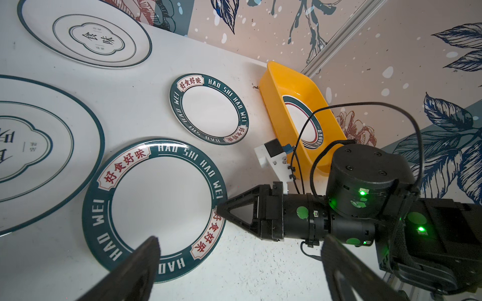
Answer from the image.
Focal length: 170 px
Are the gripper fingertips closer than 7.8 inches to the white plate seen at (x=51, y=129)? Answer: no
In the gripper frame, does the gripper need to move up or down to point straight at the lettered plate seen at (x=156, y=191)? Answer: down
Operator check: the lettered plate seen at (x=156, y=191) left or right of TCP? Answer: left
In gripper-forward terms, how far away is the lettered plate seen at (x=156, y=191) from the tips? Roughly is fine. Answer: 5 inches
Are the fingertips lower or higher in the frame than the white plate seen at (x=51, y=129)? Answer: lower
